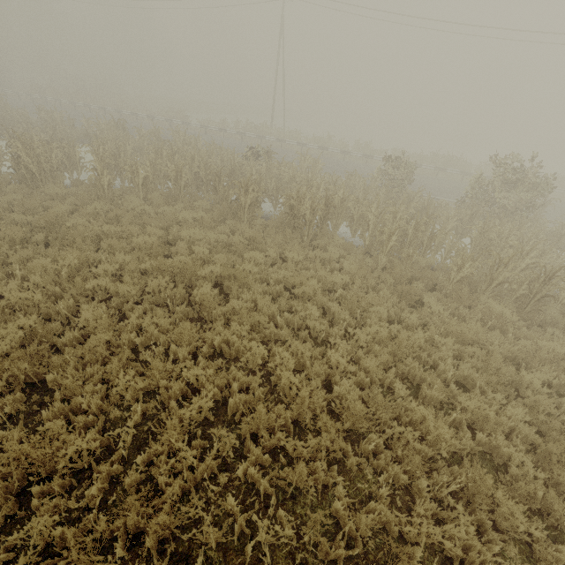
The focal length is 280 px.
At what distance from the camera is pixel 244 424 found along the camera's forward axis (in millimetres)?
4562

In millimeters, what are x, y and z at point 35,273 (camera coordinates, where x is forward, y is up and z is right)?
(6711, 220, -5862)

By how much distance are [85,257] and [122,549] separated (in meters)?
7.13

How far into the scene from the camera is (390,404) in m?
4.97

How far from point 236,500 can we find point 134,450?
1648mm

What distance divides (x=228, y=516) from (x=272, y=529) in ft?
1.91

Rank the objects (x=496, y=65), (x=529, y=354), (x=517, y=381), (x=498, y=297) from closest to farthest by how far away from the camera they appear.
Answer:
1. (x=517, y=381)
2. (x=529, y=354)
3. (x=498, y=297)
4. (x=496, y=65)

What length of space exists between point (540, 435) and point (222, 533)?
570cm

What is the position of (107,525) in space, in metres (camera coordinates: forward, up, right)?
(3.41, -2.94, -2.12)

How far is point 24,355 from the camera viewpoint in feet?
14.9

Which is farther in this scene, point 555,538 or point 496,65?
point 496,65

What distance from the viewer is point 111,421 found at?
4422mm

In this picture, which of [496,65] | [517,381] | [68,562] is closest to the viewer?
[68,562]

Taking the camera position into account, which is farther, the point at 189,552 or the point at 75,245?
the point at 75,245

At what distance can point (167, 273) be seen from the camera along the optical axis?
7.34m

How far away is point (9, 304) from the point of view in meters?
5.64

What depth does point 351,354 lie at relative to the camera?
561 cm

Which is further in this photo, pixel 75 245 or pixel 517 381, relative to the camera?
pixel 75 245

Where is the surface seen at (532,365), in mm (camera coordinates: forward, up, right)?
(6277, -1834, 5561)

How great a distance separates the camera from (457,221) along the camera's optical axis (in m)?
14.0

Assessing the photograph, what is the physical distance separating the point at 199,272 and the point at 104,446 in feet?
13.6

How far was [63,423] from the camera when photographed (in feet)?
13.1
